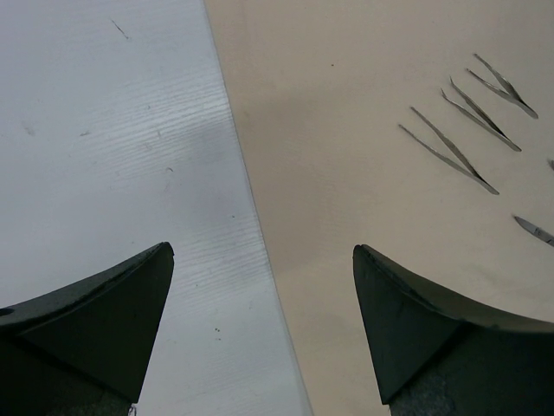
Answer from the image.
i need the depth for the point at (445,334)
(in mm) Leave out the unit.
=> 69
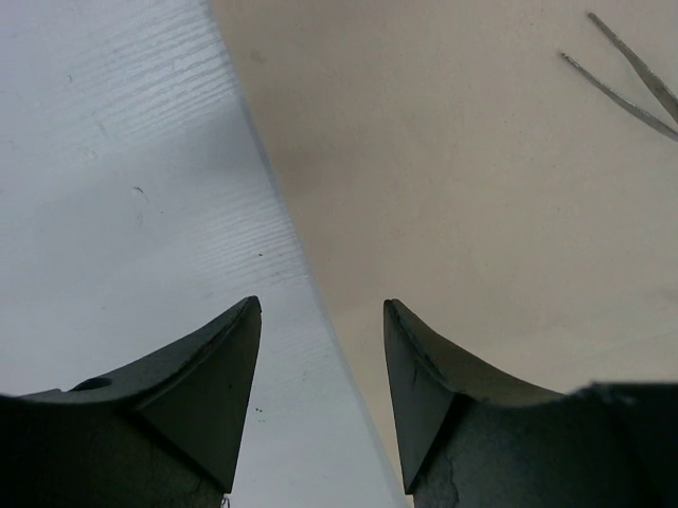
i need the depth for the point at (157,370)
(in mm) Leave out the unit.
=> 82
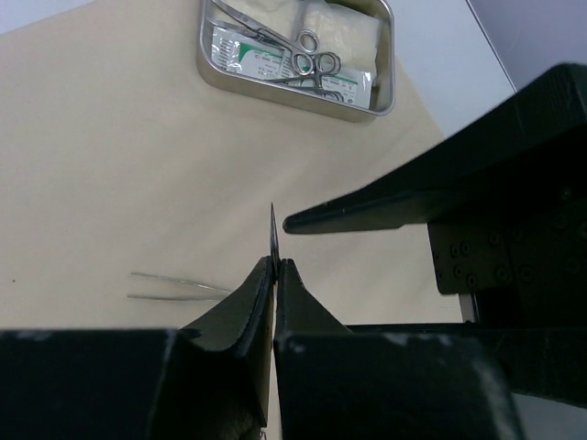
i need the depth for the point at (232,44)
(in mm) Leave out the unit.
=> 382
